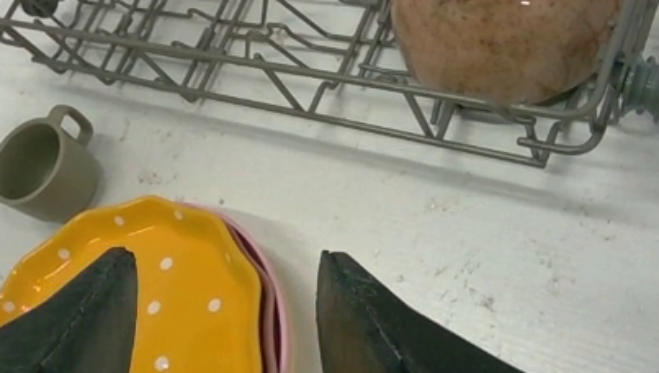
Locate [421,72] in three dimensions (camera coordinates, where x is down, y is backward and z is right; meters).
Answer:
(-0.065, -0.417, 0.051)

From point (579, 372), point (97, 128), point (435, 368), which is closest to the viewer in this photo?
point (435, 368)

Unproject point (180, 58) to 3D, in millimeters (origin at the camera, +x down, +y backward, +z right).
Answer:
(-95, -518, -111)

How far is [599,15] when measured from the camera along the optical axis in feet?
1.25

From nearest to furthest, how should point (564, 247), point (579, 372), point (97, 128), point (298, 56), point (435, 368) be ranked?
point (435, 368) < point (579, 372) < point (564, 247) < point (298, 56) < point (97, 128)

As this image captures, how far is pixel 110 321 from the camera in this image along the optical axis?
0.11 m

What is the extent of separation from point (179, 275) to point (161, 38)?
0.733 ft

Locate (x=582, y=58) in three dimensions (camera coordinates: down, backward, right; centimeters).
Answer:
(-6.7, -38.8, 13.1)

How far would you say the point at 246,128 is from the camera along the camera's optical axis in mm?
482

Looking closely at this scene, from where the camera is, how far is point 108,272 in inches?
4.73

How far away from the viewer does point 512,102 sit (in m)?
0.40

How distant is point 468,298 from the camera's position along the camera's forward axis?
1.270 ft

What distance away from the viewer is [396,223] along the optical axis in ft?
1.37

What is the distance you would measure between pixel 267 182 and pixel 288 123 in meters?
0.04

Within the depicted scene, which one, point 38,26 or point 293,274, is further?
point 38,26

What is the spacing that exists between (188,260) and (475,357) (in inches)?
12.93

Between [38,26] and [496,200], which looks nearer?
[496,200]

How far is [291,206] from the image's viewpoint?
0.45m

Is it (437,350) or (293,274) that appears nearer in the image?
(437,350)

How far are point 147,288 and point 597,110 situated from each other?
25.2 centimetres

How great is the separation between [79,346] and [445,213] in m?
0.34

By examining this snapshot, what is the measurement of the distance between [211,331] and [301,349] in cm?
5.7

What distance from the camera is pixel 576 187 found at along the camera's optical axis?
0.39 m
